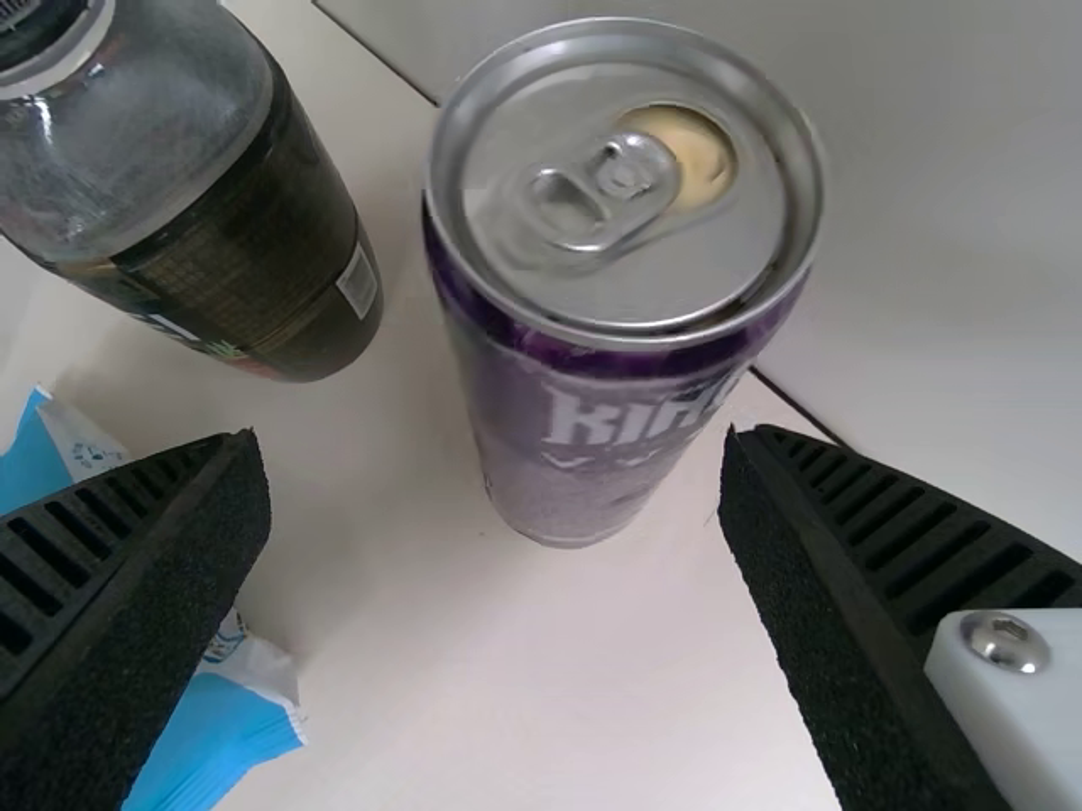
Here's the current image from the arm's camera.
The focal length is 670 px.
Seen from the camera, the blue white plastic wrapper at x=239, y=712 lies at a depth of 0.180 m.
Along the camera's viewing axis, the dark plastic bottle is 0.122 m out.
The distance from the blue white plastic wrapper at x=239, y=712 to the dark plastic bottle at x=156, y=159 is 0.143 m.
